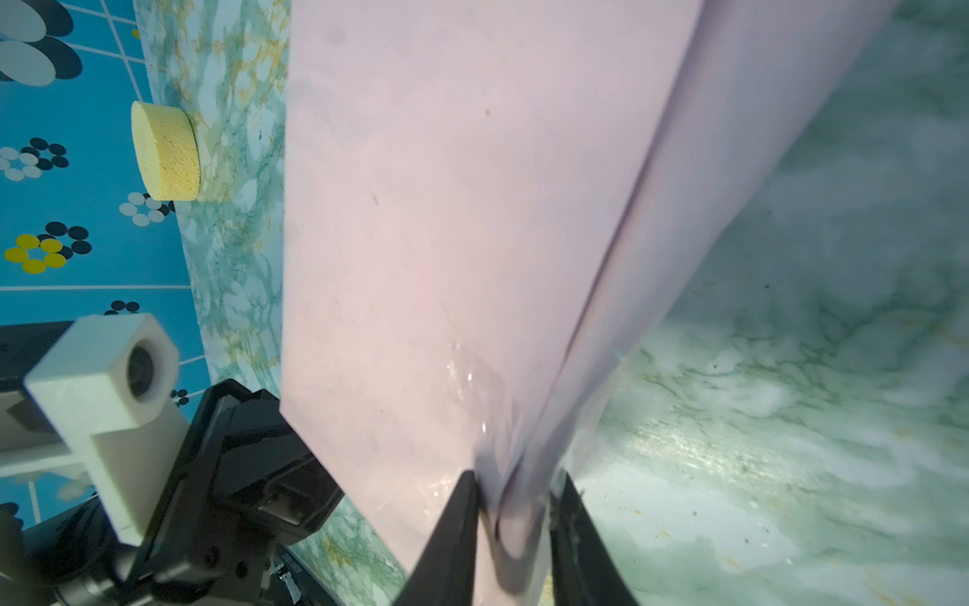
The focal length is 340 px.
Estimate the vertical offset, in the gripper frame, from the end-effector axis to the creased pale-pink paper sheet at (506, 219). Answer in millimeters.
65 up
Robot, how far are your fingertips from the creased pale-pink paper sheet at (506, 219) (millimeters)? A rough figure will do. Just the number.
69
